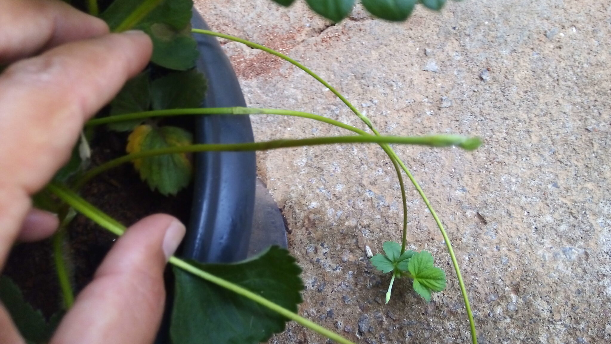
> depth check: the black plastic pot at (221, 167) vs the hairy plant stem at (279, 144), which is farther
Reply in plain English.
It would be the black plastic pot.
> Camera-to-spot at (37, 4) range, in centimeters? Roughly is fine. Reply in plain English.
Somewhere near 27 cm.
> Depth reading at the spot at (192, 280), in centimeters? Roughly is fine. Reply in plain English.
Close to 27 cm.
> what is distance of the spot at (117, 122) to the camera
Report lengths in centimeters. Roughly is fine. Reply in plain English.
Roughly 30 cm from the viewpoint.
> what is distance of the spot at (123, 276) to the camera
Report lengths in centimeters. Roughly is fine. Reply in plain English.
The camera is 25 cm from the spot at (123, 276).
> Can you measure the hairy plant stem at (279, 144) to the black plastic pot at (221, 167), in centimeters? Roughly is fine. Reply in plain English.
About 8 cm apart.
